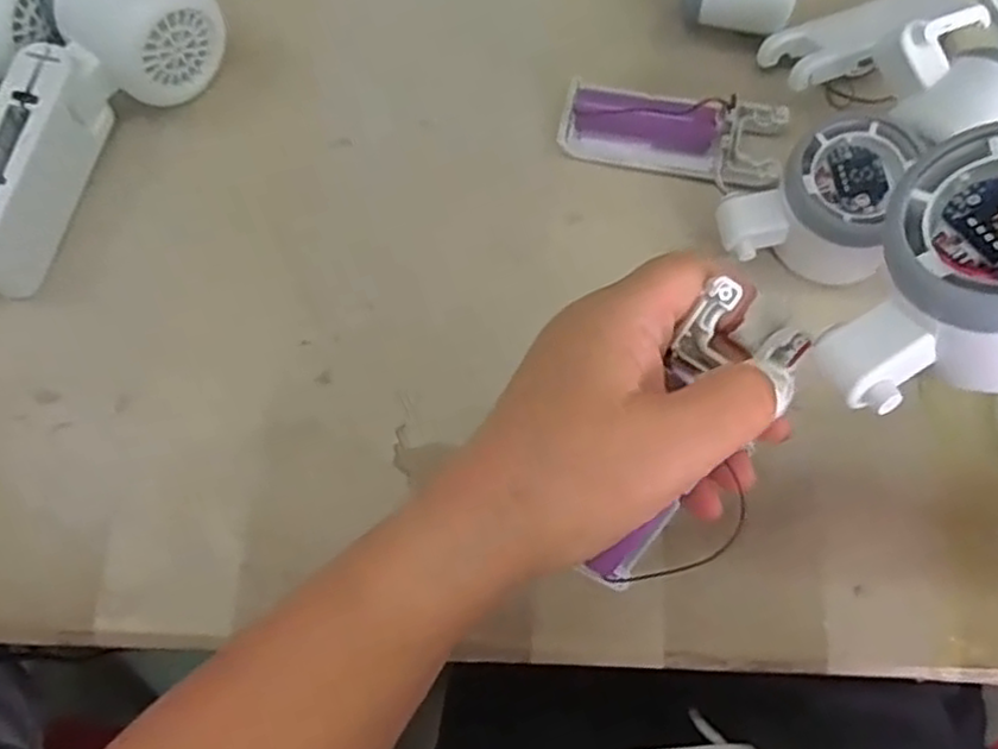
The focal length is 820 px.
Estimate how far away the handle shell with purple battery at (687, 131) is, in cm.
39.3
